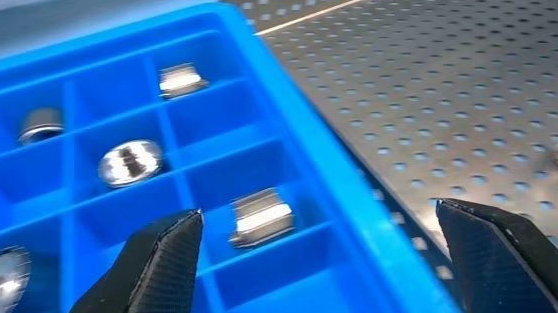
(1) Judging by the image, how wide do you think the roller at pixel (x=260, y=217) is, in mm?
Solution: 23mm.
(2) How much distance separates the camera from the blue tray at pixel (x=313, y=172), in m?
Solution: 0.158m.
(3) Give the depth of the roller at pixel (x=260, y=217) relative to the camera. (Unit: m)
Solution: 0.160m.
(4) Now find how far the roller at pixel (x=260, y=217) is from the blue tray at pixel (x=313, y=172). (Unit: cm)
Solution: 2.8cm.
